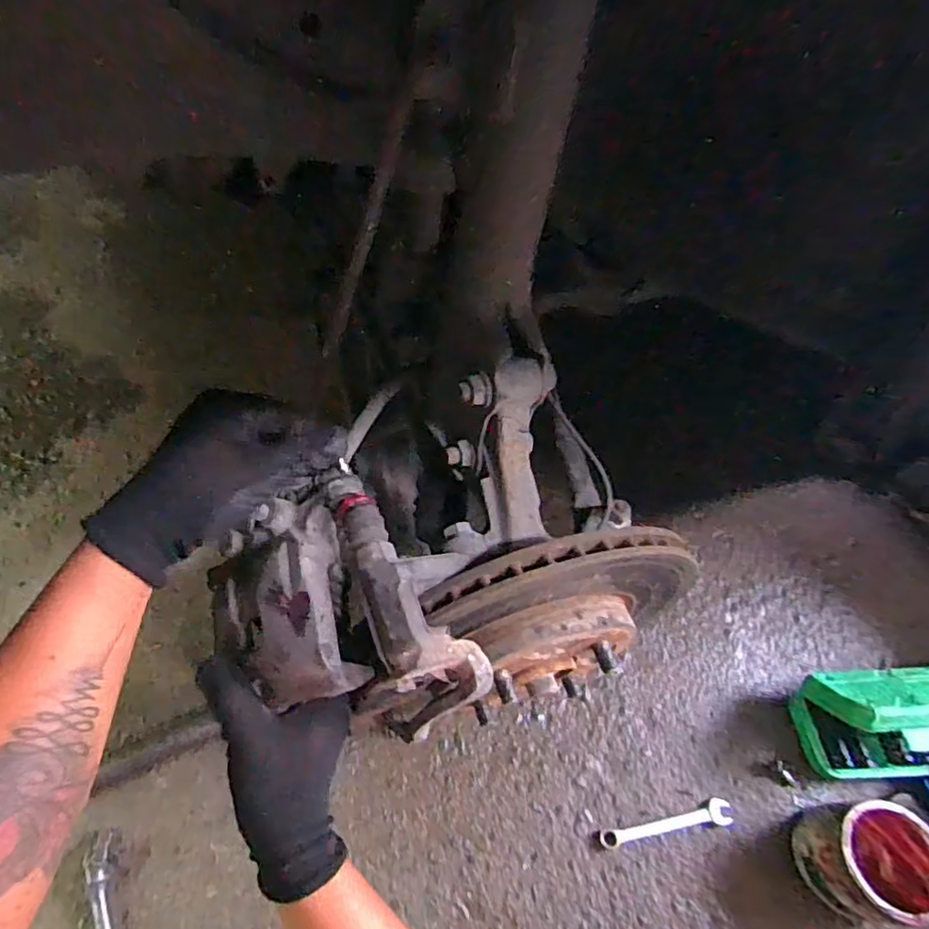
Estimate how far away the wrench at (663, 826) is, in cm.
65.2
